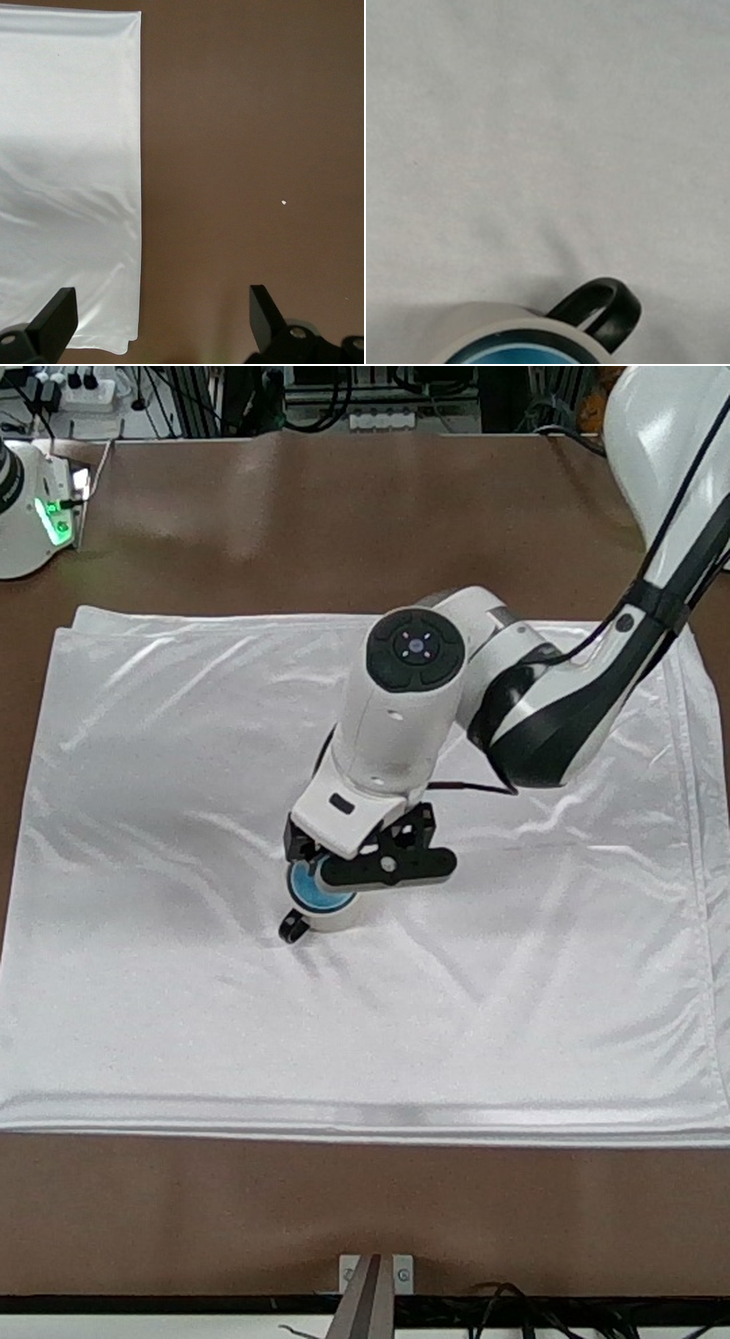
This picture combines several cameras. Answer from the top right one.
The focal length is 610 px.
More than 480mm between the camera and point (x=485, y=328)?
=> no
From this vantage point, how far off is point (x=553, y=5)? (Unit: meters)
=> 0.333
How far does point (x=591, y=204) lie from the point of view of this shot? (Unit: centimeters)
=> 33.1
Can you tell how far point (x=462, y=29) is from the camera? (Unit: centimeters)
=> 32.0
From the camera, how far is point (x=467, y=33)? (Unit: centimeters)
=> 32.1
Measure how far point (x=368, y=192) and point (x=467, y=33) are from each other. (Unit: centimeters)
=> 9.6
